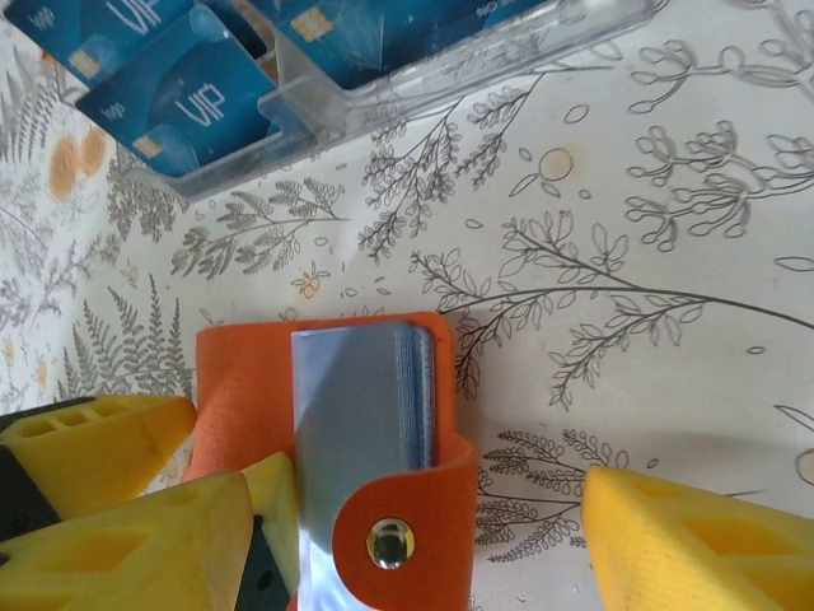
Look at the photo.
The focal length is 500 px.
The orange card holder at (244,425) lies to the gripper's left.
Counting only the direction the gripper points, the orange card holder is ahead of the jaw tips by 8 cm.
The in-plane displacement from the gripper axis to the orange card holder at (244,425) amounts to 6 cm left and 5 cm down.
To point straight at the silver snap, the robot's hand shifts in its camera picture down.
